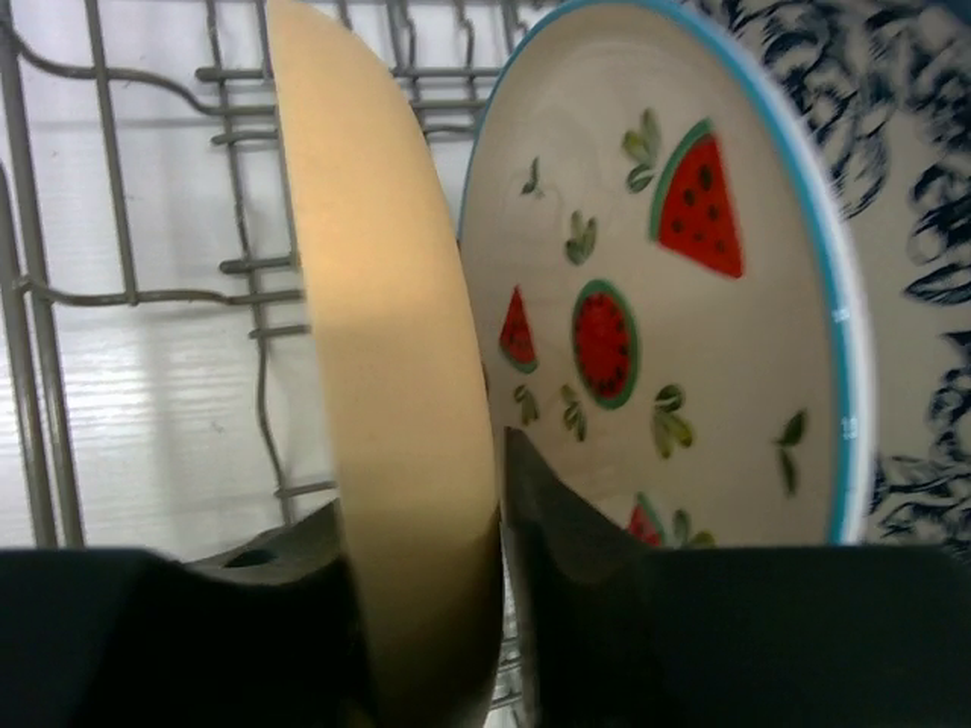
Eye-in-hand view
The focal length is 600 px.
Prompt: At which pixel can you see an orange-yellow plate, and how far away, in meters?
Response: (x=387, y=349), 0.08 metres

